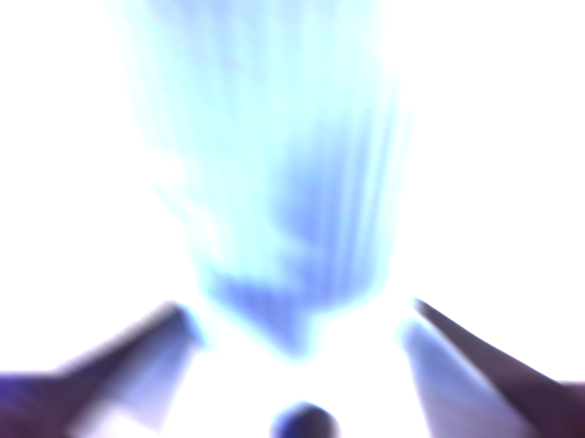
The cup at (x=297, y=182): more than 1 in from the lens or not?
yes

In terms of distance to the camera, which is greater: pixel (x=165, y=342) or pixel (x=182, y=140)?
pixel (x=165, y=342)

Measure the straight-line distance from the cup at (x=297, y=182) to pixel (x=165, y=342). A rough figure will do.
2 in

